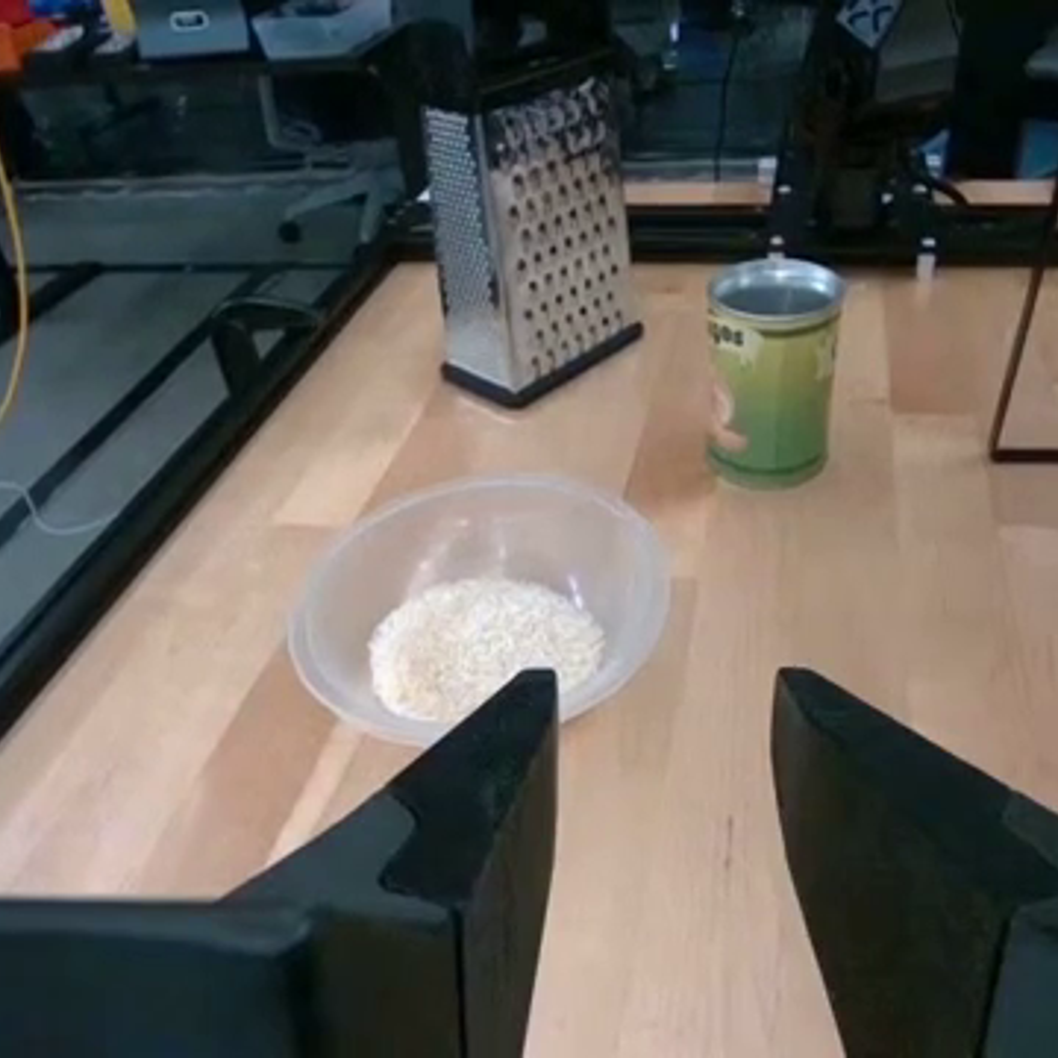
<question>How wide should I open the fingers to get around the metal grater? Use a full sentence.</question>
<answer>The true width of the metal grater is 12.2 cm.</answer>
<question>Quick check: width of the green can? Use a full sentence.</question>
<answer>From the image, the width of the green can is estimated at 5.8 cm.</answer>
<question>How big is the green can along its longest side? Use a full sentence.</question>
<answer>The maximum extent of the green can is roughly 11.7 cm.</answer>
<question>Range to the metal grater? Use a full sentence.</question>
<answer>The metal grater is at a depth of 52.5 cm.</answer>
